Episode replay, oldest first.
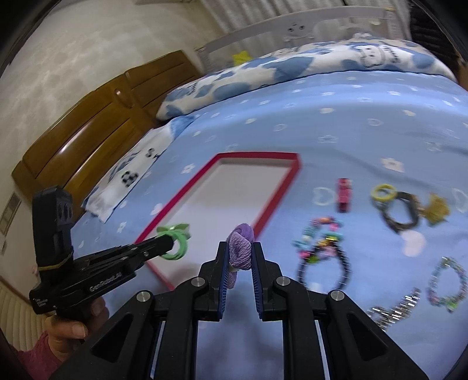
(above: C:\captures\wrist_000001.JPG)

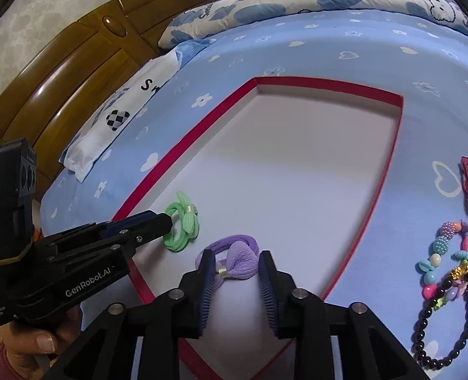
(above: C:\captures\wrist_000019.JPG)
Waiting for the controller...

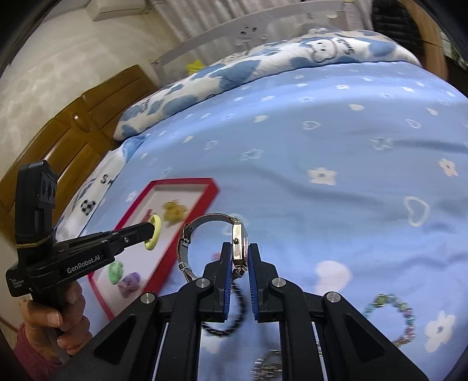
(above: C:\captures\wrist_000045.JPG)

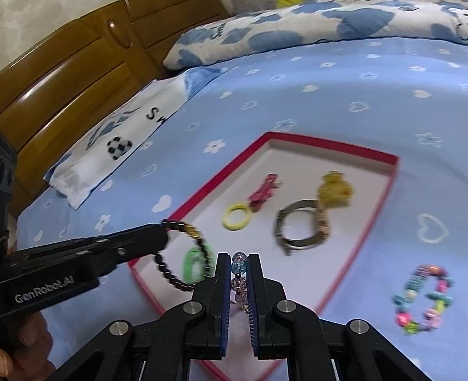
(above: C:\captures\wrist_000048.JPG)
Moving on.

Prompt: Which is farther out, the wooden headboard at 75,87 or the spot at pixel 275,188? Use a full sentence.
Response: Measured from the camera, the farther of the wooden headboard at 75,87 and the spot at pixel 275,188 is the wooden headboard at 75,87.

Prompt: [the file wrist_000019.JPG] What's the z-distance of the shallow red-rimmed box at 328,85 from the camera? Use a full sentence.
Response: The scene depth at the shallow red-rimmed box at 328,85 is 0.200 metres.

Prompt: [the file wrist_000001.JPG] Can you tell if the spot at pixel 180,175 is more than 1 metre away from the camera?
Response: No

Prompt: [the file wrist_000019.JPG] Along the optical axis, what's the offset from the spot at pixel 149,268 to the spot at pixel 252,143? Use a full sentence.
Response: Compared with the spot at pixel 149,268, the spot at pixel 252,143 is farther from the lens by 0.045 metres.

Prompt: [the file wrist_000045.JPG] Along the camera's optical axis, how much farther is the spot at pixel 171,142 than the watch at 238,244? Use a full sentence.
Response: With the watch at 238,244 set to zero depth, the spot at pixel 171,142 sits at 0.465 metres.

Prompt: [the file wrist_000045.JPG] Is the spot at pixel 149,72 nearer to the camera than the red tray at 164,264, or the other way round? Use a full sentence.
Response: Out of the red tray at 164,264 and the spot at pixel 149,72, closest to the camera is the red tray at 164,264.

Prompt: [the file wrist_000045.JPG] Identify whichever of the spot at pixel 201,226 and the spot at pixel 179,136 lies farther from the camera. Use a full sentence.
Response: Given the spot at pixel 201,226 and the spot at pixel 179,136, the farther one from the lens is the spot at pixel 179,136.

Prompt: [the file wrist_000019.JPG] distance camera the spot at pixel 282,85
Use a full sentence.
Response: The spot at pixel 282,85 has a depth from the camera of 0.249 metres.

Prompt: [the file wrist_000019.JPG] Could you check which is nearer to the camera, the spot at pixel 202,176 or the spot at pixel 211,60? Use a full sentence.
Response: Checking the spot at pixel 202,176 against the spot at pixel 211,60, the one with less depth is the spot at pixel 202,176.

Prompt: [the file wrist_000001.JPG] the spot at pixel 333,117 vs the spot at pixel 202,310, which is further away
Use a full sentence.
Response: Looking at the spot at pixel 333,117 and the spot at pixel 202,310, the one further back is the spot at pixel 333,117.

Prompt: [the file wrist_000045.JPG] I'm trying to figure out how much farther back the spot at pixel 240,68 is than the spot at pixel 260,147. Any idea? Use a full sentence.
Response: Compared with the spot at pixel 260,147, the spot at pixel 240,68 is farther from the lens by 0.376 metres.

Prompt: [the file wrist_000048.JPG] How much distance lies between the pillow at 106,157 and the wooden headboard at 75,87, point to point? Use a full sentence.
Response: The distance separating the pillow at 106,157 and the wooden headboard at 75,87 is roughly 0.508 metres.

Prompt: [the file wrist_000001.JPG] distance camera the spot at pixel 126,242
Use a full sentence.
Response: The spot at pixel 126,242 has a depth from the camera of 0.373 metres.

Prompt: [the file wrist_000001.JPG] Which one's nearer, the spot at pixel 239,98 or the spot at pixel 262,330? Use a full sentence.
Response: Measured from the camera, the closer of the spot at pixel 239,98 and the spot at pixel 262,330 is the spot at pixel 262,330.

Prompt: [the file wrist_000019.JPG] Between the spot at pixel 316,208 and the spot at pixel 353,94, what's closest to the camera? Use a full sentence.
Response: Between the spot at pixel 316,208 and the spot at pixel 353,94, the one more in the foreground is the spot at pixel 316,208.

